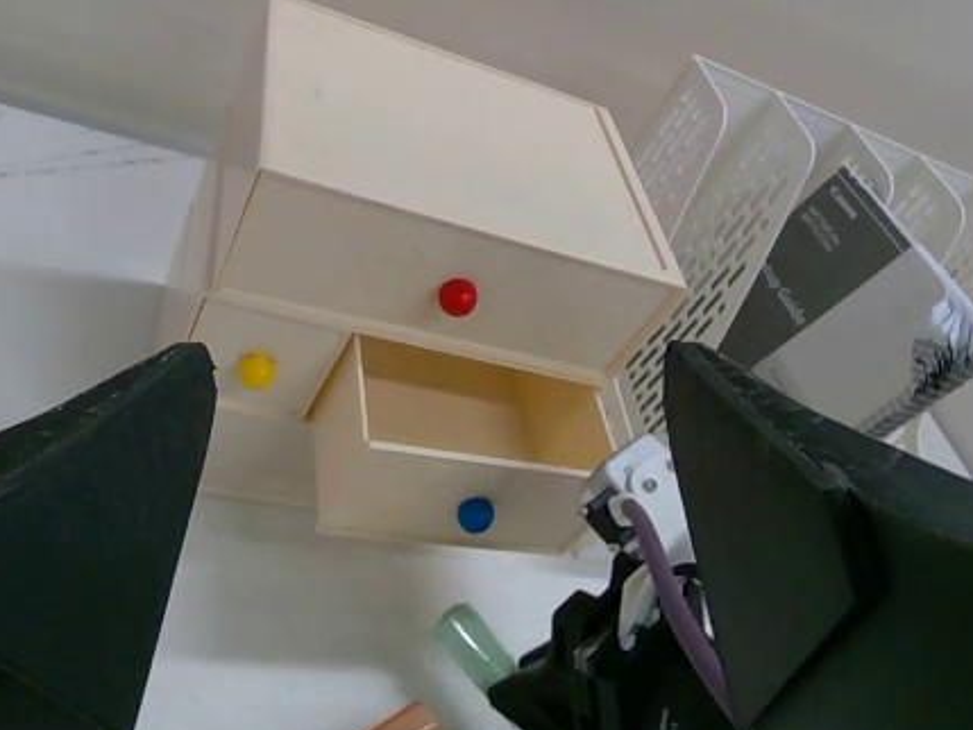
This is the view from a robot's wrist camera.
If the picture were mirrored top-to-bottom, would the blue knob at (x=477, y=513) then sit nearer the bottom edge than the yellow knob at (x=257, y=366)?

No

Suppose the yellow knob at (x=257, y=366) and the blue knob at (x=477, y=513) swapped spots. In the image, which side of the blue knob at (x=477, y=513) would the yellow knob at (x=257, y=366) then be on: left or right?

Right

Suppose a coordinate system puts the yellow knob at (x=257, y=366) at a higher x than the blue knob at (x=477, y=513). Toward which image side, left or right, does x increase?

Left

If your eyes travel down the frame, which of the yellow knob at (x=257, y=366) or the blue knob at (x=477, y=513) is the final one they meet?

The blue knob

